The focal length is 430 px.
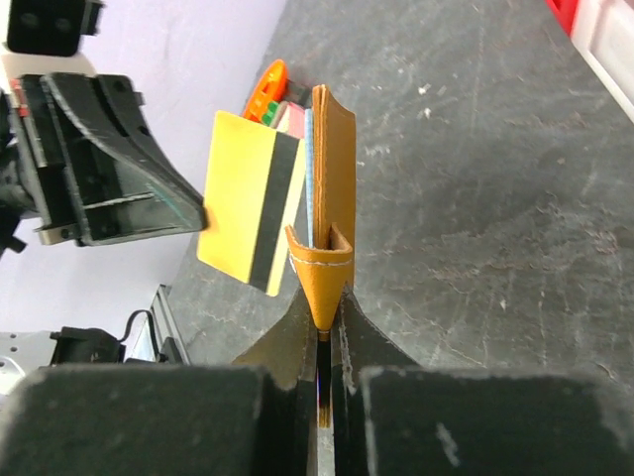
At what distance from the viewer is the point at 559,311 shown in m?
0.182

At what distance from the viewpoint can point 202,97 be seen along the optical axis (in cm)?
79.7

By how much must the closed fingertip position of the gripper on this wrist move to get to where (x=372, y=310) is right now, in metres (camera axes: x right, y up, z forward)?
(0.035, -0.032, 0.137)

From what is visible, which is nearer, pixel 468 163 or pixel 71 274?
pixel 468 163

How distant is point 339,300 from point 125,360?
1.679ft

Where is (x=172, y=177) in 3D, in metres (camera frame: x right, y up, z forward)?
(-0.081, 0.034, 0.243)

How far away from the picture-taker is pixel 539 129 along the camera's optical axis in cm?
22.1

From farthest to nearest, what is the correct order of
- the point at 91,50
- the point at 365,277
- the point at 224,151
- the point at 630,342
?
the point at 91,50
the point at 365,277
the point at 224,151
the point at 630,342

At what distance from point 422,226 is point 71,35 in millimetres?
245

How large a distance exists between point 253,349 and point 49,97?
0.231m

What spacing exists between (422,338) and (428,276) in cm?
3.7

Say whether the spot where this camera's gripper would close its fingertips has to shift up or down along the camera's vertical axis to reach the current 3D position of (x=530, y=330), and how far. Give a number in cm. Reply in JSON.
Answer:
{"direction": "down", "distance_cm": 2.5}

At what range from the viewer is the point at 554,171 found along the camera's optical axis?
20.6 centimetres

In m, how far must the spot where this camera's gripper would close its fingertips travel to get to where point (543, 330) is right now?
0.106

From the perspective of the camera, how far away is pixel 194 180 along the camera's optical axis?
826 mm

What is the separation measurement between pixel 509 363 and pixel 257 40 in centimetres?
78.4

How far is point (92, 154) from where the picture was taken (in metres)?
0.258

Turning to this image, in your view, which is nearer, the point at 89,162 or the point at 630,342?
the point at 630,342

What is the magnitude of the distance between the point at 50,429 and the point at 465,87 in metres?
0.299

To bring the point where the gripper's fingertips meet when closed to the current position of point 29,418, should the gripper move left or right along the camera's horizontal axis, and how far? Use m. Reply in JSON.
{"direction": "left", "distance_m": 0.025}

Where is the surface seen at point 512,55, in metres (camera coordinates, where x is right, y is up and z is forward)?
(0.119, 0.111, 0.255)

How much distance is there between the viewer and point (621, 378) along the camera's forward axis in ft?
0.507

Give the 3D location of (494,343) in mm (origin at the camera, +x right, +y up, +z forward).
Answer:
(86, -51, 203)

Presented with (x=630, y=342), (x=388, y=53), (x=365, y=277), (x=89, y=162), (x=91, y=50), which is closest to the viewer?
(x=630, y=342)

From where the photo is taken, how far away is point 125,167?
0.816ft

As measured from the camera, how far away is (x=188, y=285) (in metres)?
0.673
